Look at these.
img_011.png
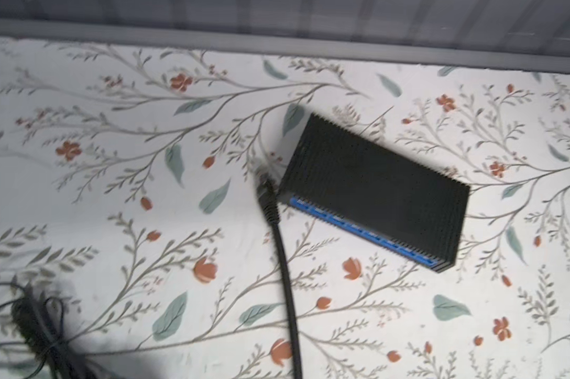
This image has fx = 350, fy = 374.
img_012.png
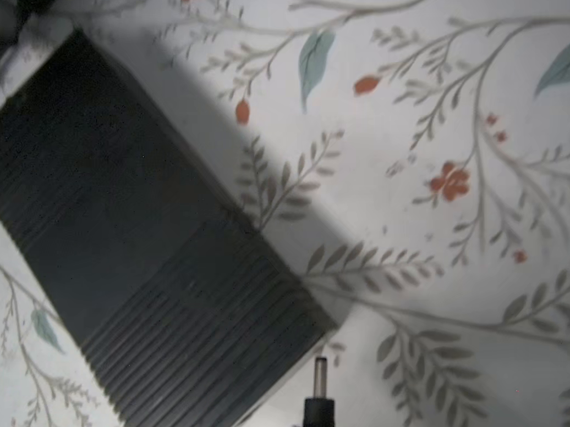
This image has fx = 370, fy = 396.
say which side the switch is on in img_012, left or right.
Left.
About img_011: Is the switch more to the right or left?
Right.
